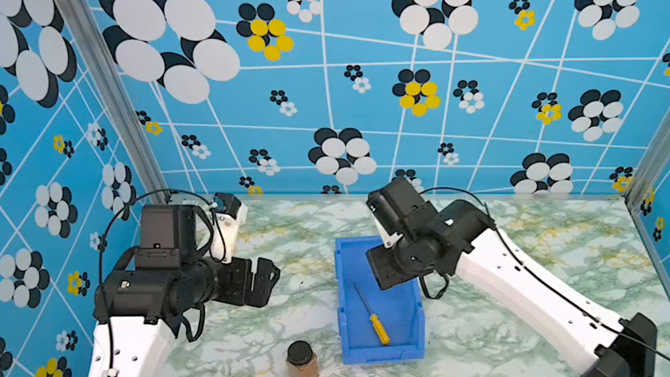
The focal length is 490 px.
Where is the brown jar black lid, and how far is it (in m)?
(302, 361), 0.850 m
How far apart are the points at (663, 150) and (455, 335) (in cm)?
64.3
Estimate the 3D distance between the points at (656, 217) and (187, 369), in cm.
110.2
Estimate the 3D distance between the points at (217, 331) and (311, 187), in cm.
43.7
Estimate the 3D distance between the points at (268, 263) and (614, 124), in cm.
85.9
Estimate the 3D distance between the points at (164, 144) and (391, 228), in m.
0.728
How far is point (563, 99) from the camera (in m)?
1.055
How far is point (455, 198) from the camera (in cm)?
124.3
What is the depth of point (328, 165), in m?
1.201
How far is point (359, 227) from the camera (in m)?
1.171
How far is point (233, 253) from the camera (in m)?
1.123
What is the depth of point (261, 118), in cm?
110.5
